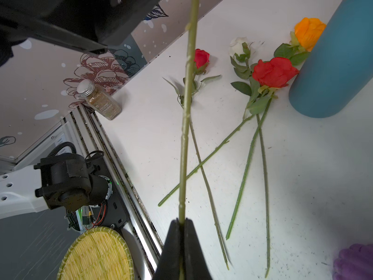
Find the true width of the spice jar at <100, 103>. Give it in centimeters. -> Looks like 5.3 cm.
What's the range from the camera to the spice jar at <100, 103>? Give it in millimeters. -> 421 mm, roughly.
